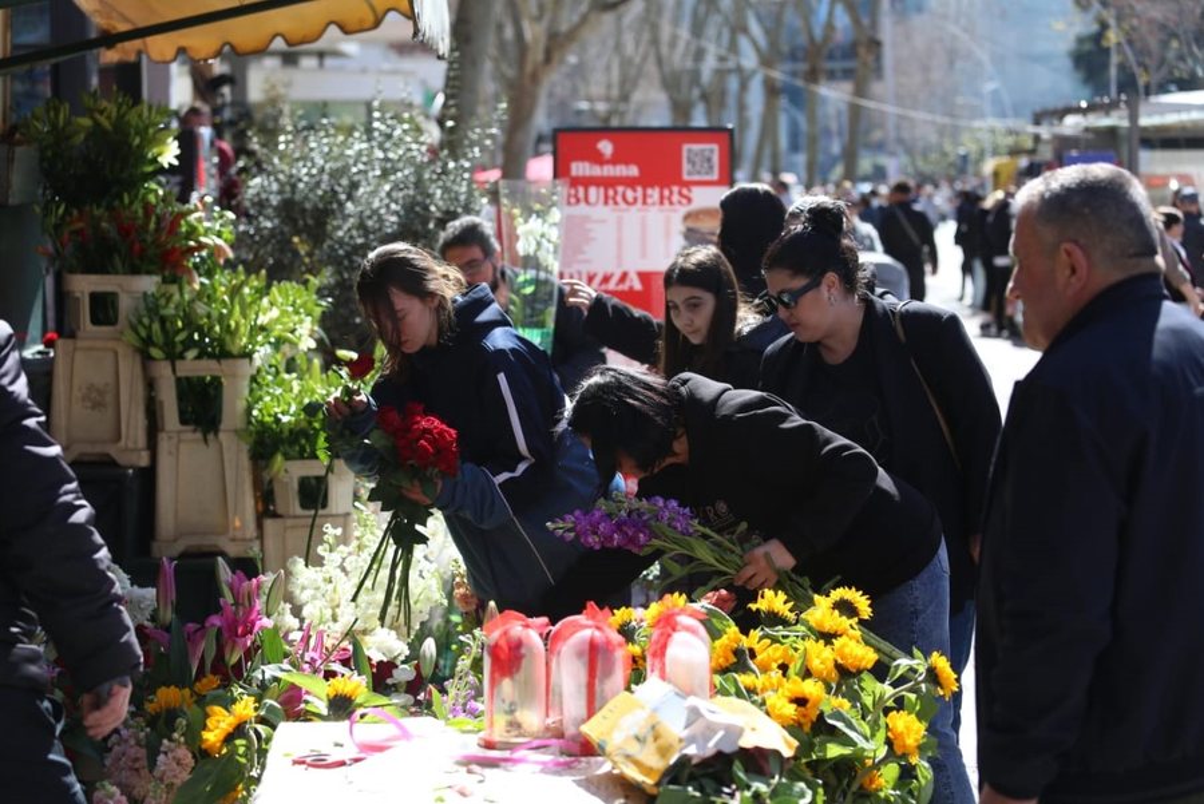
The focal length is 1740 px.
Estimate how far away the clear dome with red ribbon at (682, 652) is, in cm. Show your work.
Opposite edges: (687, 607), (687, 695)
Real span: about 16.5 cm
Apparent span = 695 - 607 = 88 px
Depth = focal length * real span / apparent span = 1740 * 16.5 / 88 = 326.2 cm
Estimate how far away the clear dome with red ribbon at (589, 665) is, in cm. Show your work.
Opposite edges: (577, 614), (576, 741)
Real span: about 23.9 cm
Apparent span = sqrt((577 - 576)^2 + (741 - 614)^2) = 127 px
Depth = focal length * real span / apparent span = 1740 * 23.9 / 127 = 327.4 cm
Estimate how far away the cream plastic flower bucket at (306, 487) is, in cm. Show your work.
Opposite edges: (272, 487), (354, 487)
Real span: about 30.8 cm
Apparent span = 354 - 272 = 82 px
Depth = focal length * real span / apparent span = 1740 * 30.8 / 82 = 653.6 cm
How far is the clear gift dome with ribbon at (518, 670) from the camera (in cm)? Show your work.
Opposite edges: (511, 611), (508, 746)
Real span: about 25.6 cm
Apparent span = sqrt((511 - 508)^2 + (746 - 611)^2) = 135 px
Depth = focal length * real span / apparent span = 1740 * 25.6 / 135 = 330.0 cm
